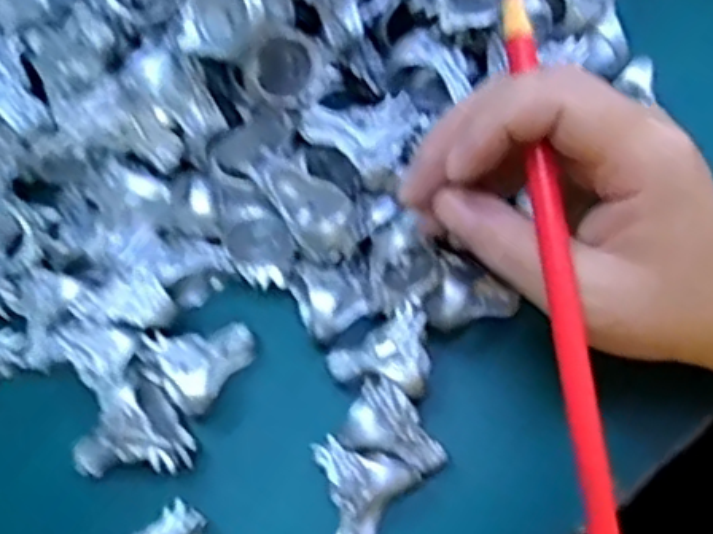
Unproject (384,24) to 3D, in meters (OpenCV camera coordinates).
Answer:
(0.010, -0.087, 0.324)

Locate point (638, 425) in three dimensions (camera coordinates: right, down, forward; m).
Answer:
(0.103, 0.058, 0.321)

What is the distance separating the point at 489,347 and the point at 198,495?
4.65 inches

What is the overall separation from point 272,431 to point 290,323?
41mm

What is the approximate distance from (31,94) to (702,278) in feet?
0.769

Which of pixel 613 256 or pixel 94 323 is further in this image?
pixel 94 323

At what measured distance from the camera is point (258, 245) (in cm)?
34.2

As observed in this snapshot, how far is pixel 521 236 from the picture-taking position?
26.7 centimetres

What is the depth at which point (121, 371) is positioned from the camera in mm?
323

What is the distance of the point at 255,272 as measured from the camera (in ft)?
1.097

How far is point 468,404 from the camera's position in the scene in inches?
12.95

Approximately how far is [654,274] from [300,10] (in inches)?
5.87

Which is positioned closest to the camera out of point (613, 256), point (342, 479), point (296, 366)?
point (613, 256)

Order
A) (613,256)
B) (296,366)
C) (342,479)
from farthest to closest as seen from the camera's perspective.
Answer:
(296,366)
(342,479)
(613,256)

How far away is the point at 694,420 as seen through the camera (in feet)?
1.056

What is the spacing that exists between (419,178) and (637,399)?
0.121 meters

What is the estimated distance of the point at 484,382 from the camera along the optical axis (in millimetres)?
330

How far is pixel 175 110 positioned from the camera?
0.319 meters

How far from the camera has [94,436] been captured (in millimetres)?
317

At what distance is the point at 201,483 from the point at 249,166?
0.117 meters

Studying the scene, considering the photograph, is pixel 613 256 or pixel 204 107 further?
pixel 204 107

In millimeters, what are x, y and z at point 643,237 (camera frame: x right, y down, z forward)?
(82, -8, 252)
